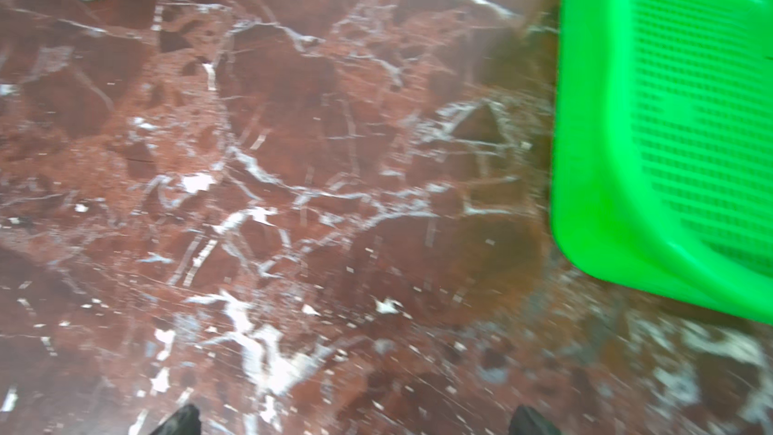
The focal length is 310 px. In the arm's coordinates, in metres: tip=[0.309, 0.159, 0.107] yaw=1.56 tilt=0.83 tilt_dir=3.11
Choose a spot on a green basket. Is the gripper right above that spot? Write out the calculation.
Green basket: at (687, 155)
Going straight down, the gripper lands at: (345, 393)
Offset right in the image ≈ 0.264 m
Offset up in the image ≈ 0.155 m
Image right, in the arm's axes = (cos(yaw), sin(yaw)) = (cos(1.56), sin(1.56)) = (0.011, 1.000)
Image up, in the arm's axes = (-sin(yaw), cos(yaw)) = (-1.000, 0.011)
Move = offset right * image right + offset up * image up = 0.264 * (0.011, 1.000) + 0.155 * (-1.000, 0.011) = (-0.152, 0.266) m
Goal = tip + move = (0.309, 0.159) + (-0.152, 0.266) = (0.157, 0.425) m
Length of the move = sqrt((-0.152)^2 + 0.266^2) = 0.306 m
Lined up (within 0.02 m)? 0.306 >= 0.02, so no
